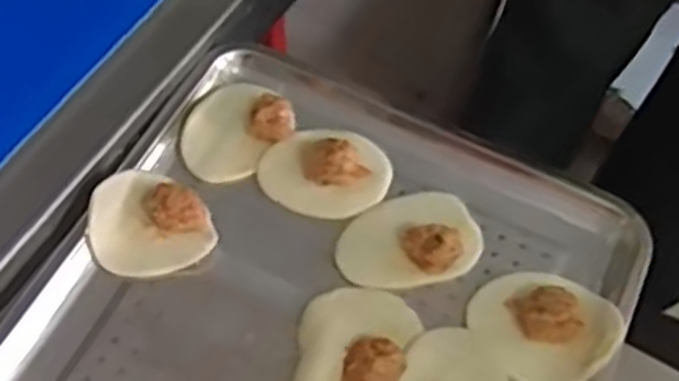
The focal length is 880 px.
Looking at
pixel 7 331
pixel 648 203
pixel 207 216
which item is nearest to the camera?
pixel 7 331

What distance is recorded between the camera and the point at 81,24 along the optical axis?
73.5 centimetres

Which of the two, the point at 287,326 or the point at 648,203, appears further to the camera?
the point at 648,203

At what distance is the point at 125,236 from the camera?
669 millimetres

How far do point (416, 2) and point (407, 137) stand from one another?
111.7 centimetres

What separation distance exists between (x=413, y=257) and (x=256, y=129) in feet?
0.542

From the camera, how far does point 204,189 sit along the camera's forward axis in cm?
71.2

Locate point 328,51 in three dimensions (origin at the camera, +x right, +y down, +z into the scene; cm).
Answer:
(-2.7, -29.7, 188.9)

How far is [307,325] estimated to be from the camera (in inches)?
25.83

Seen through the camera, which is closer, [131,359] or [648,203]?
[131,359]

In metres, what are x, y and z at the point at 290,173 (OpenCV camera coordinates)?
(-0.041, -0.014, 0.728)

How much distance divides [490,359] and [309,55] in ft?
4.263

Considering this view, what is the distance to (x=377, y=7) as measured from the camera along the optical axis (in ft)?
6.096

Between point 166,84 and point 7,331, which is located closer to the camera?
point 7,331

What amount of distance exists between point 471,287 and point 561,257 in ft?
0.247

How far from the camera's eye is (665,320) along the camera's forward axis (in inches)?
59.36

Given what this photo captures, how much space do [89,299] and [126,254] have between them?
45mm

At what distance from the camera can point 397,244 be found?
2.320 ft

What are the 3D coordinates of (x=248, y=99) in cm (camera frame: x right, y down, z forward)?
(-7.8, -7.7, 74.7)

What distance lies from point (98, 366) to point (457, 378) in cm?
25.8

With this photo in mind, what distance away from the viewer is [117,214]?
0.671 meters

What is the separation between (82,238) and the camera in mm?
658

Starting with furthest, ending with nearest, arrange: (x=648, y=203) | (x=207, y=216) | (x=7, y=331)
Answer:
(x=648, y=203) > (x=207, y=216) > (x=7, y=331)
